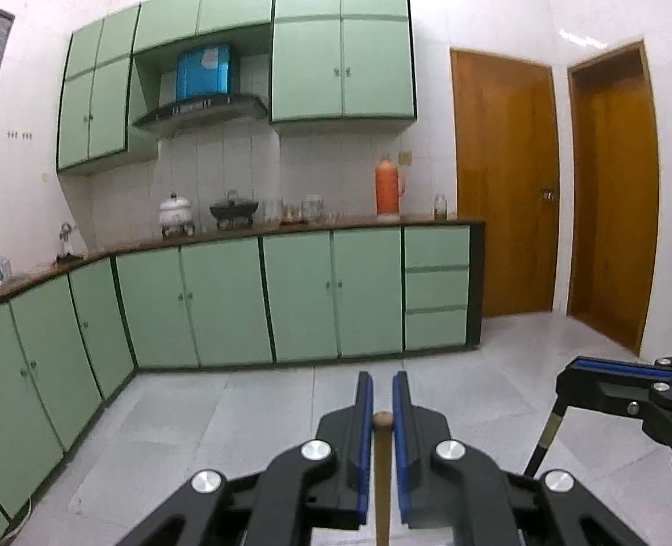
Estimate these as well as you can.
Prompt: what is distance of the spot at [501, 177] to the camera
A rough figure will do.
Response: 91in

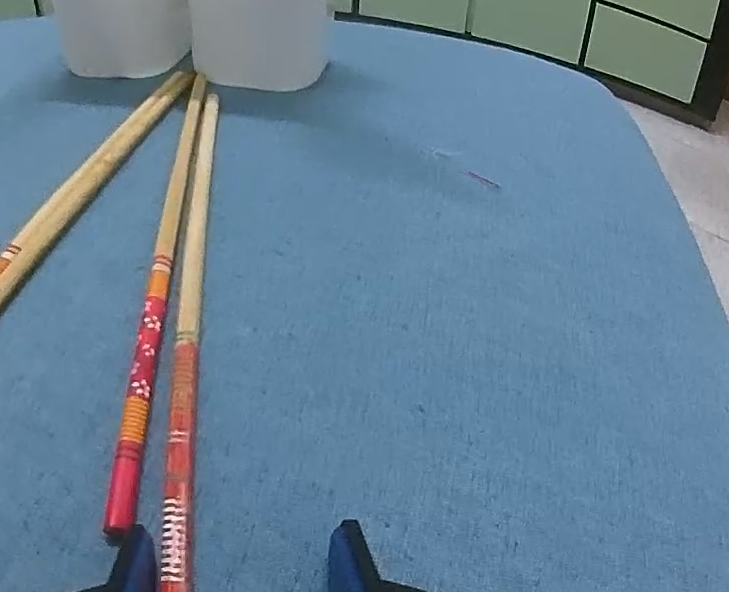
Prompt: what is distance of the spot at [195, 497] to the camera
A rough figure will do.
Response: 5in

